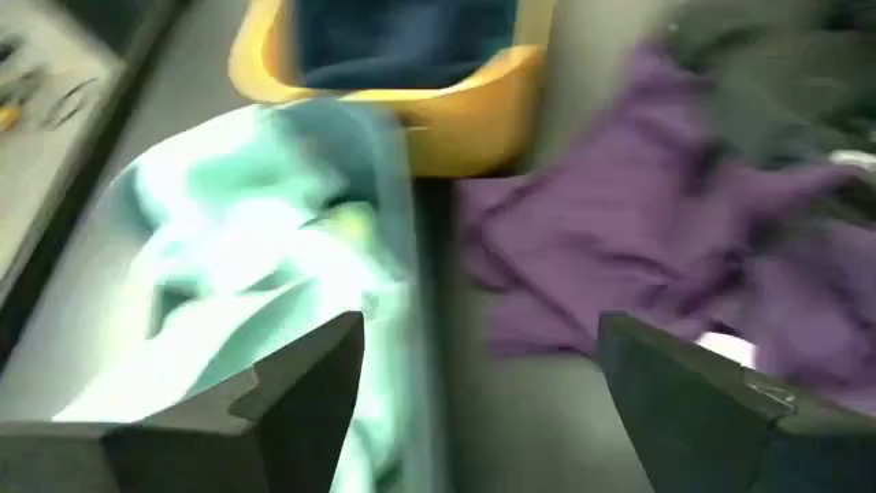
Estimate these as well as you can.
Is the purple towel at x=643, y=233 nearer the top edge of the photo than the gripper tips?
Yes
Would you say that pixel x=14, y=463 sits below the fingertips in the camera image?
Yes
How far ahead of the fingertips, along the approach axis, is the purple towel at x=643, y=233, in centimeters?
17.5cm
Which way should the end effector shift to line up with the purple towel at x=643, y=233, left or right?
Right
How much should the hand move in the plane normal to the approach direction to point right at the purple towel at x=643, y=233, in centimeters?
11.9cm right and 3.1cm down
